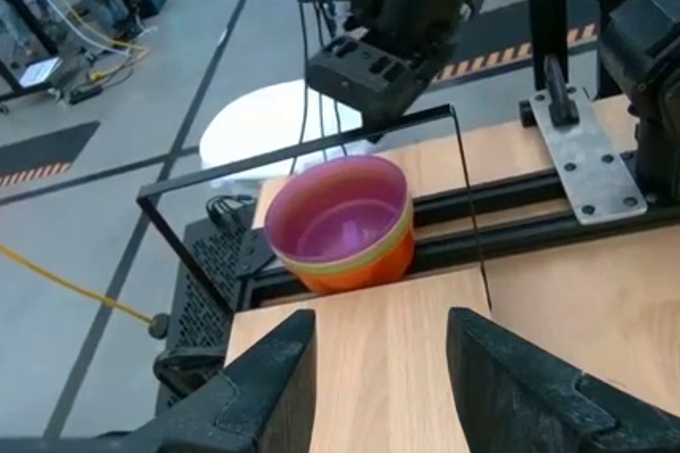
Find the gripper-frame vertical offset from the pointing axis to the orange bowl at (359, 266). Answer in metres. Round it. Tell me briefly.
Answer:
You'd move 0.09 metres down.
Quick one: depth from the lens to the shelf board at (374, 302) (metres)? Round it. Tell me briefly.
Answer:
I'd estimate 0.38 metres.
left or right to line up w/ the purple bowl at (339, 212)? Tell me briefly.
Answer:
Left.
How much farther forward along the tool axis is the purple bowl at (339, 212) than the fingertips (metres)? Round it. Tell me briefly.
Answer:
Estimated 0.35 metres.
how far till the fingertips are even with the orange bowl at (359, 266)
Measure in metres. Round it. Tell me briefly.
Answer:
Approx. 0.27 metres.
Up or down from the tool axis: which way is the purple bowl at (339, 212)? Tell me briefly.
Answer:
Shift down.
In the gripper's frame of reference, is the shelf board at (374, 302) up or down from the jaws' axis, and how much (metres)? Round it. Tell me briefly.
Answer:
You'd move 0.11 metres down.
